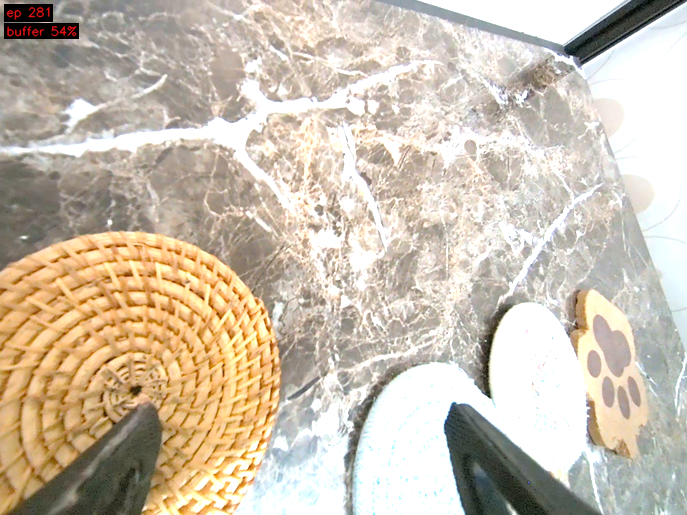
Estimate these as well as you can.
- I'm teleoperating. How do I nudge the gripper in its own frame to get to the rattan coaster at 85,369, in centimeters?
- left: 6.9 centimetres, up: 1.5 centimetres, forward: 0.8 centimetres
